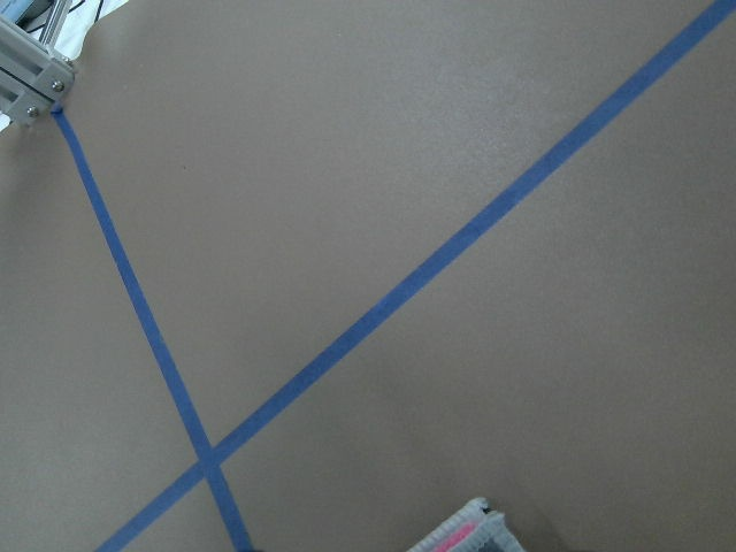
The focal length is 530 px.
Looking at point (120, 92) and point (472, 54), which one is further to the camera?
point (120, 92)

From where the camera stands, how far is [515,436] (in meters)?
0.22

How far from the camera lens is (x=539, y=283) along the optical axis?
0.24 meters

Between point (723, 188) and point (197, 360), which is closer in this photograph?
point (723, 188)

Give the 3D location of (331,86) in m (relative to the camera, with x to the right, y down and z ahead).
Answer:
(-0.023, -0.118, 0.336)

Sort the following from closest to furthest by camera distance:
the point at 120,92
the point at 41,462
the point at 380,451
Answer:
the point at 380,451, the point at 41,462, the point at 120,92

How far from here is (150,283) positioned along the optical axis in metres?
0.35

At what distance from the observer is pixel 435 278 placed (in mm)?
262

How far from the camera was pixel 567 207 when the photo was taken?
24.4 centimetres

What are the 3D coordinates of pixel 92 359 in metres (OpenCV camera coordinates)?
(-0.183, 0.057, 0.351)

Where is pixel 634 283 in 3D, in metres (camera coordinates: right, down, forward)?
(0.111, 0.004, 0.221)

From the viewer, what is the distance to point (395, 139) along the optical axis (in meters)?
0.30

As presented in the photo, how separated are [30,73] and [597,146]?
45.6cm

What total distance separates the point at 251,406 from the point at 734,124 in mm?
263

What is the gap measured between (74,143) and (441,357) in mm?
376

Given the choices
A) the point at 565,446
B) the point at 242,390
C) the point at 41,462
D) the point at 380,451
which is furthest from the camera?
the point at 41,462

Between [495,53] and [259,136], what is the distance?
156 mm

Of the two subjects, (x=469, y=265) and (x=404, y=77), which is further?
(x=404, y=77)

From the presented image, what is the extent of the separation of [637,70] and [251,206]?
0.733 ft

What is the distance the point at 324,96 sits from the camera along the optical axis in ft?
1.10

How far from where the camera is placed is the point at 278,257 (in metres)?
0.31

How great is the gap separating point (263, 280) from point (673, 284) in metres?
0.21

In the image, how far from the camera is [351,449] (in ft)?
0.82
